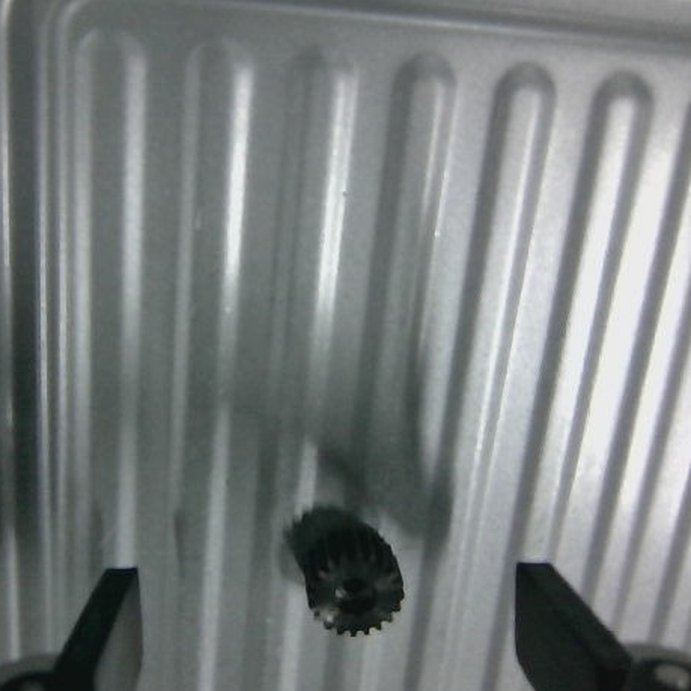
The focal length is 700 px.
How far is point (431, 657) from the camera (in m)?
0.174
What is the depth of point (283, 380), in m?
0.152
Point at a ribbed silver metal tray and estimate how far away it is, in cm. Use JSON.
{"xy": [395, 256], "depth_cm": 14.6}
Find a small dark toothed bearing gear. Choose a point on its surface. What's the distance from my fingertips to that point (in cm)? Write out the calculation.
Where the fingertips would meet: pixel (324, 587), depth ≈ 16.0 cm
Small dark toothed bearing gear: pixel (351, 569), depth ≈ 15.3 cm
Ahead = object depth - fingertip depth = 15.3 - 16.0 = -0.7 cm
Right of the fingertips ≈ 0.6 cm
Down from the fingertips ≈ -0.6 cm
Distance = sqrt(ahead^2 + right^2 + down^2) = sqrt((-0.7)^2 + 0.6^2 + (-0.6)^2) = 1.1 cm
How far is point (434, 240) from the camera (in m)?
0.146
